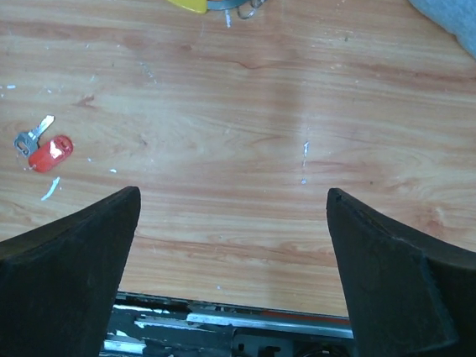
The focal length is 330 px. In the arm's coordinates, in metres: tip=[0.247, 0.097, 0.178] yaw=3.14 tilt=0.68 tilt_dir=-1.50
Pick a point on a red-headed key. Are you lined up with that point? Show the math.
Red-headed key: pixel (57, 149)
Spot straight below the gripper: (249, 140)
Error right in the image ≈ -0.190 m
Error up in the image ≈ -0.009 m
Image right, in the arm's axes = (cos(yaw), sin(yaw)) = (cos(3.14), sin(3.14)) = (-1.000, 0.002)
Image up, in the arm's axes = (-sin(yaw), cos(yaw)) = (-0.002, -1.000)
Move = error right × image right + error up × image up = -0.190 × (-1.000, 0.002) + (-0.009) × (-0.002, -1.000) = (0.190, 0.009) m
Target = tip + move = (0.247, 0.097) + (0.190, 0.009) = (0.437, 0.106) m
Distance to move = √(0.190² + 0.009²) = 0.190 m
Lined up (within 0.02 m)? 0.190 ≥ 0.02, so no
